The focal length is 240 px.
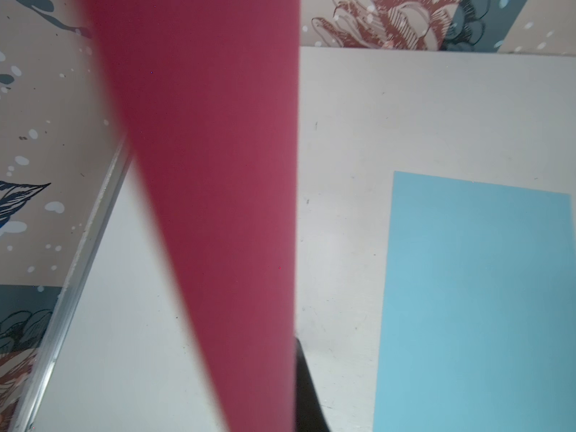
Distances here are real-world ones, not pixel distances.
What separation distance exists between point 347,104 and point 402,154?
0.112 metres

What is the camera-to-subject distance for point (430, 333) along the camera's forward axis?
28.5 centimetres

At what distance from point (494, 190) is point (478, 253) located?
8.3 centimetres

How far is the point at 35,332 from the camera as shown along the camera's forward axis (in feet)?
1.240

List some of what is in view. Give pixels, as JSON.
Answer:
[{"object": "paper", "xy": [223, 187]}]

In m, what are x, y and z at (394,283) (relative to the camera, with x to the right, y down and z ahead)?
(0.130, 0.077, 0.303)

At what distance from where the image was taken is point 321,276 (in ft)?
1.033

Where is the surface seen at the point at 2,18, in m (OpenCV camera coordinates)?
(-0.358, -0.232, 0.289)

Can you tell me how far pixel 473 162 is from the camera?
332 mm

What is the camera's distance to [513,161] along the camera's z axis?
1.073 feet

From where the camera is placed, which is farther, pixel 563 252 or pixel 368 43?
pixel 368 43

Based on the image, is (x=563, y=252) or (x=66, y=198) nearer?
(x=563, y=252)

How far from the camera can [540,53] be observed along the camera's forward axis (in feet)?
1.247

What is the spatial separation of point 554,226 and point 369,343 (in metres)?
0.260

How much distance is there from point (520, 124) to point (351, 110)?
22.8cm

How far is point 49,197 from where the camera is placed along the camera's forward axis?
36.8cm

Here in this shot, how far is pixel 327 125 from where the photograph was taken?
37.4 cm

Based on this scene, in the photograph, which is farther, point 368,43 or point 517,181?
point 368,43
